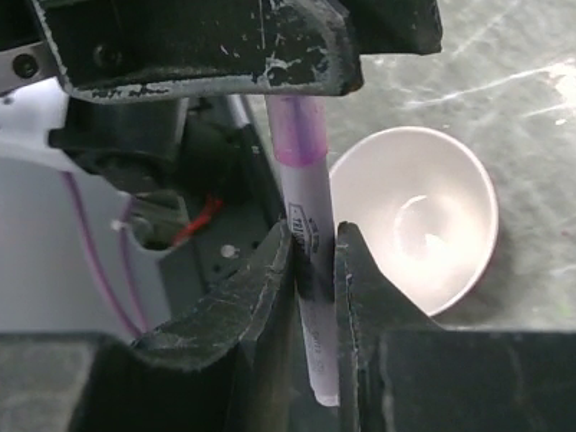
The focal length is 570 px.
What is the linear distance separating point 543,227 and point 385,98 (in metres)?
0.152

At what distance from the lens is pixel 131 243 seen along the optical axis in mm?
531

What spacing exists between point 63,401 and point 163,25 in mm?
101

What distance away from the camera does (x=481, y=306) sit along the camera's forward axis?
35.7cm

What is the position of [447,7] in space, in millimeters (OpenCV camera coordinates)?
(121, -158, 408)

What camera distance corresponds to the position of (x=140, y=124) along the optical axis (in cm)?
37.0

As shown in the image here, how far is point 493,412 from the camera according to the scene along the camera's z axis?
0.031 metres

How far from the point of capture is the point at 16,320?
0.597 metres

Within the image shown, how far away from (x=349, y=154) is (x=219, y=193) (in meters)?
0.152

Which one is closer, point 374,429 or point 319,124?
point 374,429

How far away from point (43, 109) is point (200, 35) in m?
0.285

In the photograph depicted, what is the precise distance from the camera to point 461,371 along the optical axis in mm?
33

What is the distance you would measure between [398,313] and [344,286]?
15 millimetres

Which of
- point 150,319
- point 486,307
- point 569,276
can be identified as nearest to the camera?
point 569,276

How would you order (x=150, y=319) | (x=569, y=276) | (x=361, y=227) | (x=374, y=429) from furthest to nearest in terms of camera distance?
(x=150, y=319), (x=361, y=227), (x=569, y=276), (x=374, y=429)

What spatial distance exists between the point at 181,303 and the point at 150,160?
0.150 metres

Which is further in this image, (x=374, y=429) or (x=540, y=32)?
(x=540, y=32)

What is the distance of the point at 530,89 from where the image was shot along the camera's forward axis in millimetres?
364

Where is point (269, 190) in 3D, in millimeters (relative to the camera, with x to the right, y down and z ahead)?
(-14, -21, 458)

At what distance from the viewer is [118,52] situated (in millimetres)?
133

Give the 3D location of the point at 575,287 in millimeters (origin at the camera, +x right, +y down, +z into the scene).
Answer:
(172, 43, 329)

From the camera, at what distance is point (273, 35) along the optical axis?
0.311 ft

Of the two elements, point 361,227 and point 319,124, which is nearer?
point 319,124
